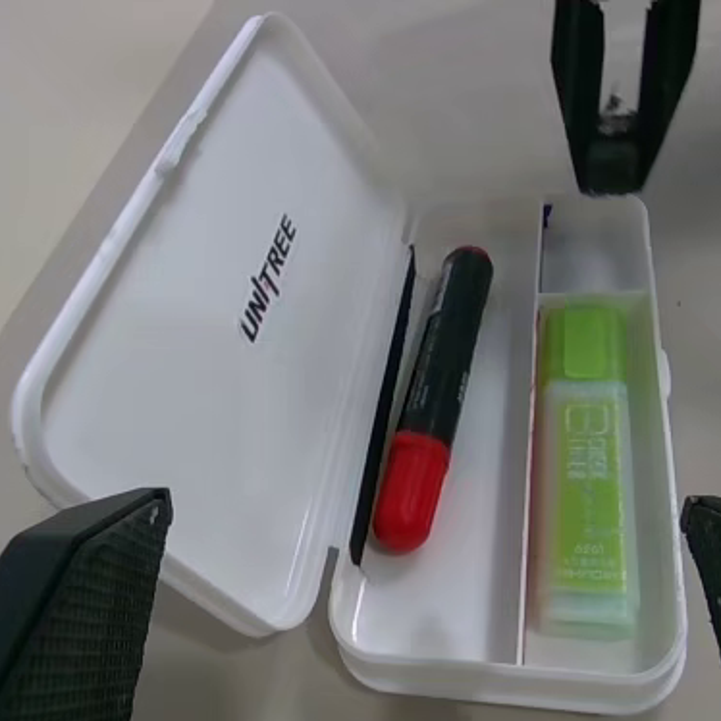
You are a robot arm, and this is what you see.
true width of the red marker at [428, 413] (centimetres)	1.7
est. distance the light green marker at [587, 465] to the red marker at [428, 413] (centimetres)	4.8
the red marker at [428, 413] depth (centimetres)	22.6
